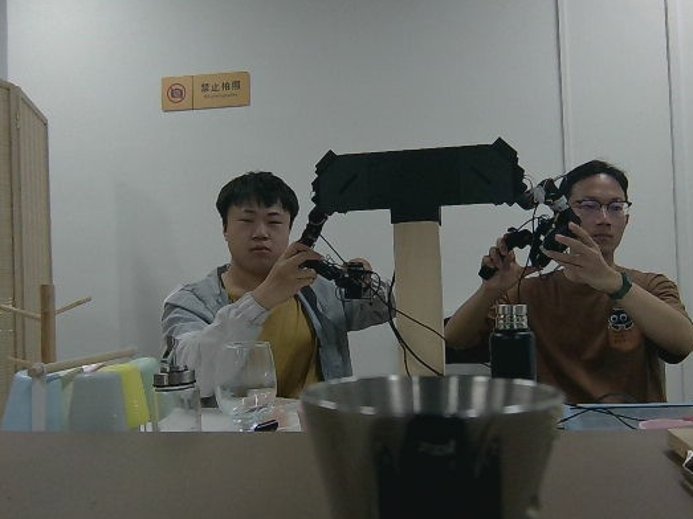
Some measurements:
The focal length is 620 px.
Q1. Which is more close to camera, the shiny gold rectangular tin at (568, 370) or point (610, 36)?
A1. I can't find the shiny gold rectangular tin in this picture.

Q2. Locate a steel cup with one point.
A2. (431, 477)

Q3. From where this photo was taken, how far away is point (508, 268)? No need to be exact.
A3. Roughly 5 ft.

